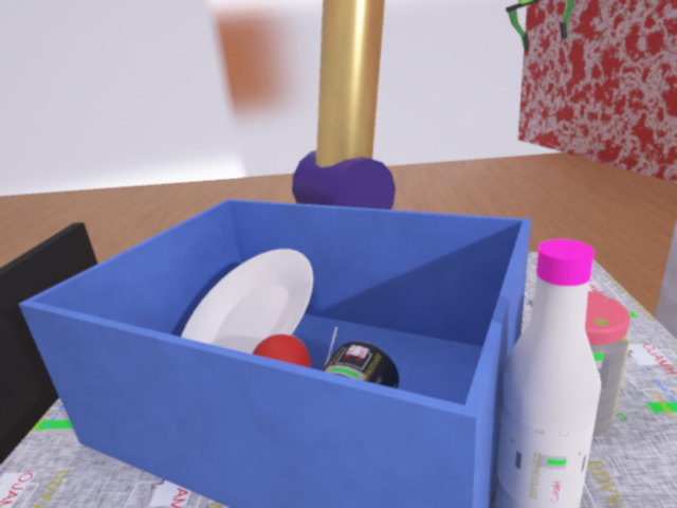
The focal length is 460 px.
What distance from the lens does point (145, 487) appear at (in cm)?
42.6

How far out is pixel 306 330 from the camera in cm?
63.1

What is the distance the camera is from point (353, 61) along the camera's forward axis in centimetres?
58.1

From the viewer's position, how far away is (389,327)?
613mm

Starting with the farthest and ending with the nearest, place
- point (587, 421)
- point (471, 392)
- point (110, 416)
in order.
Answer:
point (110, 416)
point (587, 421)
point (471, 392)

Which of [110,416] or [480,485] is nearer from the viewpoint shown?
[480,485]

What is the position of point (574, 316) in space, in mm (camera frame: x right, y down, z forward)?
(142, 38, 277)

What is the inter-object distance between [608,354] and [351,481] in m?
0.24

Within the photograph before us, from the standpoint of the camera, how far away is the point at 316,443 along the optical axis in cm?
30.9

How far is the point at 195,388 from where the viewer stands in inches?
13.59

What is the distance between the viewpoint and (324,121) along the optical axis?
616mm

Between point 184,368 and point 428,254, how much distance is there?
31.1 centimetres

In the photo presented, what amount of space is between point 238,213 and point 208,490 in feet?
1.18

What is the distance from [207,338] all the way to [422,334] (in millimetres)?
267

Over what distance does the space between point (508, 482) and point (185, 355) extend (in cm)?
25.4

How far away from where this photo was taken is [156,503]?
16.11 inches

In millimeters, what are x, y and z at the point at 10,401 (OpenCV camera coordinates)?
(-459, 206, 644)

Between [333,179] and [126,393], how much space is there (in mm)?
351

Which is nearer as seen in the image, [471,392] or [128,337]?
[471,392]

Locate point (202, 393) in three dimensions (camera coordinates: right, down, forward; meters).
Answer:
(-0.101, 0.104, 0.343)

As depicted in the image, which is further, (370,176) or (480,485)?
(370,176)

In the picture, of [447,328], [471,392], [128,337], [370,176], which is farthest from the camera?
[370,176]

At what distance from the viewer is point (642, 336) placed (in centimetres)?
55.8
